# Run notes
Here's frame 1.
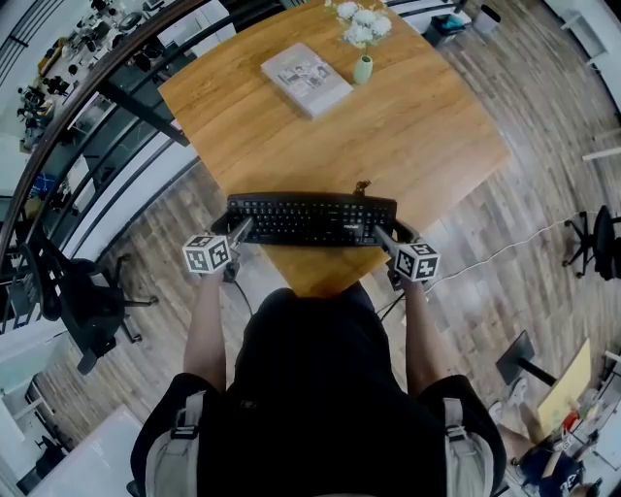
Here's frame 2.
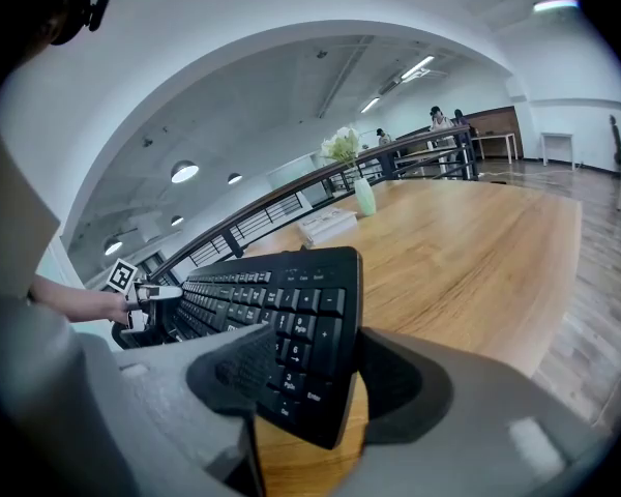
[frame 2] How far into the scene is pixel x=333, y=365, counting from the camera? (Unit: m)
0.08
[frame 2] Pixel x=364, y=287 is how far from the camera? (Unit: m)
0.25
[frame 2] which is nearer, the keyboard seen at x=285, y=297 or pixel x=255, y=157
keyboard seen at x=285, y=297
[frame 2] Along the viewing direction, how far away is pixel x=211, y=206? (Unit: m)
5.40
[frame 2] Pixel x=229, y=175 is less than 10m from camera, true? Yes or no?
Yes
